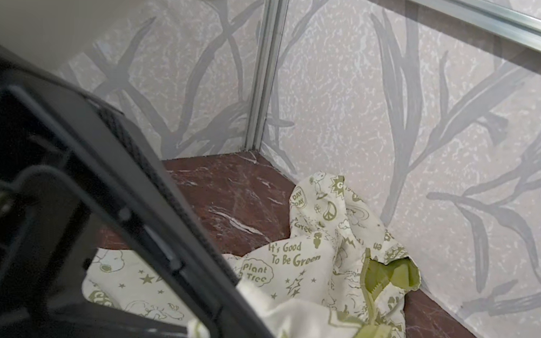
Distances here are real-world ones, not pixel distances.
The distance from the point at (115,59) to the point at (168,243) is 67.6 cm.
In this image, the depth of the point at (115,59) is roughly 70.2 cm.
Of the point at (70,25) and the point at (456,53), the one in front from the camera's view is the point at (70,25).
